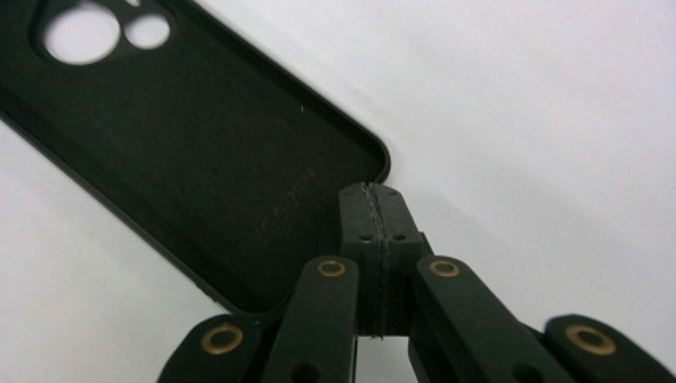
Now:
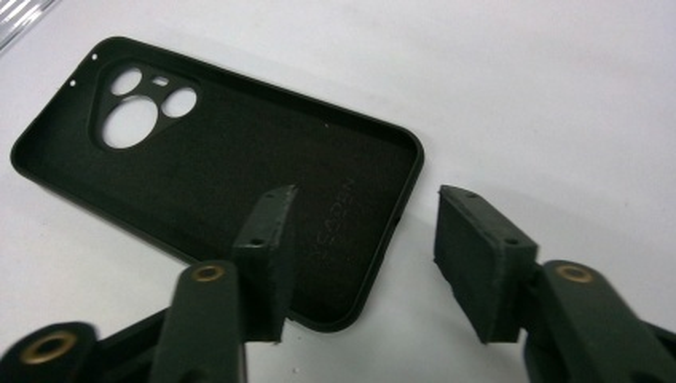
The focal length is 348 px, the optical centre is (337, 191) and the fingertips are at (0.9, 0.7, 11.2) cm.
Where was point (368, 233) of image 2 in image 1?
[314, 231]
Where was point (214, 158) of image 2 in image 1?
[173, 108]
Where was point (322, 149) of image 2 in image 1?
[291, 132]
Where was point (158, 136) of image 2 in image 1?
[114, 62]
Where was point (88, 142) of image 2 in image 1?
[24, 43]
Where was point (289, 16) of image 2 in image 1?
out of view
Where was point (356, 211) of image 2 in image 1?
[308, 206]
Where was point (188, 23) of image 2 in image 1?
out of view
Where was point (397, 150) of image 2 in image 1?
[365, 156]
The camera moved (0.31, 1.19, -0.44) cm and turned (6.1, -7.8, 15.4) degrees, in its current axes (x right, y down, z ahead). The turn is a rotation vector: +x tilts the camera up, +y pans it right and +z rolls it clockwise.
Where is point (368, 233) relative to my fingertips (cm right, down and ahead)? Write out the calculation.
In image 1: (314, 231)
Lens distortion: small
Corrected for the turn = (314, 231) rotated by (-6.1, 7.8, -15.4) degrees = (378, 267)
Shift in y = 267 - 233 = 34 px
Pixels from centre = 267 - 191 = 76 px
Depth = (focal length × move down - pixels from centre × move ahead) / shift = (348 × 1.19 - 76 × (-0.44)) / 34 = (414.12 - (-33.44)) / 34 = 447.56 / 34 = 13.2 cm
Right of the camera = (x - centre x) × depth / focal length = (368 - 337) × 13.2 / 348 = 1.2 cm
Down from the camera = (y - centre y) × depth / focal length = (233 - 191) × 13.2 / 348 = 1.6 cm
From the fingertips = (right, down, depth) - fingertips = (1.2, 1.6, 13.2) - (0.9, 0.7, 11.2) = (0.3, 0.9, 2.0) cm
Between the fingers? maybe
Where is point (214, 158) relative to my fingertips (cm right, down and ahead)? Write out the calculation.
In image 1: (173, 108)
Lens distortion: small
Corrected for the turn = (173, 108) rotated by (-6.1, 7.8, -15.4) degrees = (219, 186)
Shift in y = 186 - 158 = 28 px
Pixels from centre = 186 - 191 = -5 px
Depth = (focal length × move down - pixels from centre × move ahead) / shift = (348 × 1.19 - (-5) × (-0.44)) / 28 = (414.12 - 2.2) / 28 = 411.92 / 28 = 14.7 cm
Right of the camera = (x - centre x) × depth / focal length = (214 - 337) × 14.7 / 348 = -5.2 cm
Down from the camera = (y - centre y) × depth / focal length = (158 - 191) × 14.7 / 348 = -1.4 cm
From the fingertips = (right, down, depth) - fingertips = (-5.2, -1.4, 14.7) - (0.9, 0.7, 11.2) = (-6.1, -2.1, 3.5) cm
Between the fingers? no
